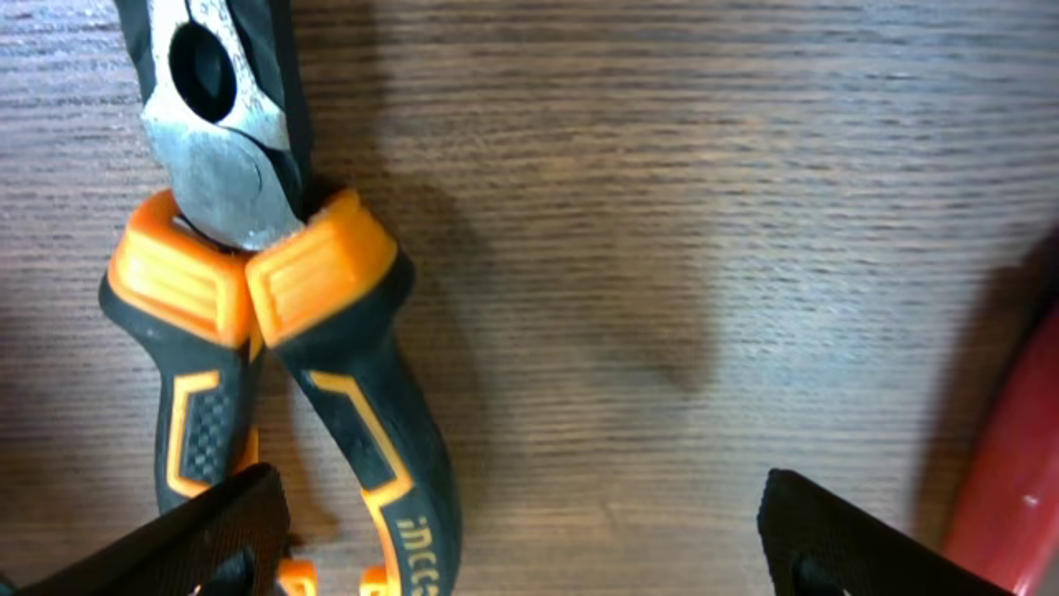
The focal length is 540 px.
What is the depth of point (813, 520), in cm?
7.8
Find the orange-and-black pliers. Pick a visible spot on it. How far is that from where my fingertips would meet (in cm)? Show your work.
Where the fingertips would meet: pixel (523, 493), depth ≈ 9.5 cm
Orange-and-black pliers: pixel (244, 273), depth ≈ 7.1 cm
Ahead = object depth − fingertip depth = 7.1 − 9.5 = -2.4 cm
Right of the fingertips ≈ -3.7 cm
Down from the fingertips ≈ -3.8 cm
Distance = √(ahead² + right² + down²) = √((-2.4)² + (-3.7)² + (-3.8)²) = 5.8 cm
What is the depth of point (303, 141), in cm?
6.7
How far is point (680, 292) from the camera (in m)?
0.096
